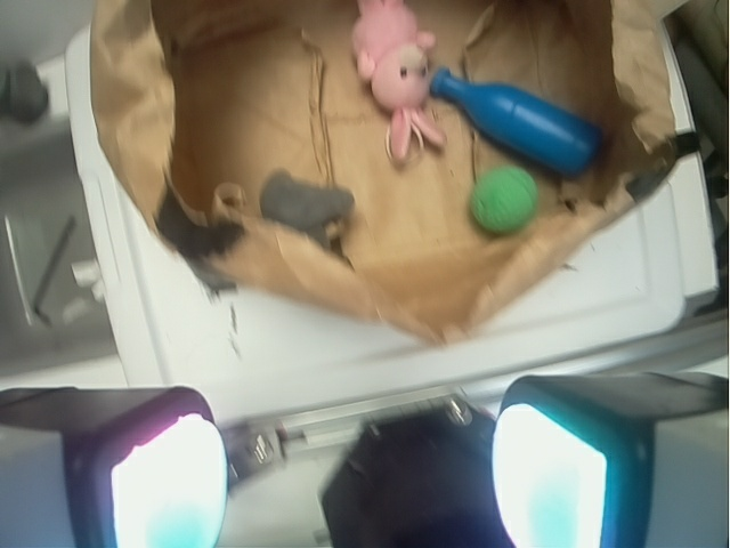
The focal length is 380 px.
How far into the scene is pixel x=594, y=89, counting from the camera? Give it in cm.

22.2 centimetres.

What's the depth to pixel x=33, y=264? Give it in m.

0.356 metres.

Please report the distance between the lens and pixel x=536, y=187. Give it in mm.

226 millimetres.

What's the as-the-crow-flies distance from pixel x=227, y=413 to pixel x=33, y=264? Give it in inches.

10.3 inches.

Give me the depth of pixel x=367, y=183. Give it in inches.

10.4 inches.

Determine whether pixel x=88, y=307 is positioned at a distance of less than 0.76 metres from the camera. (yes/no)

Yes.

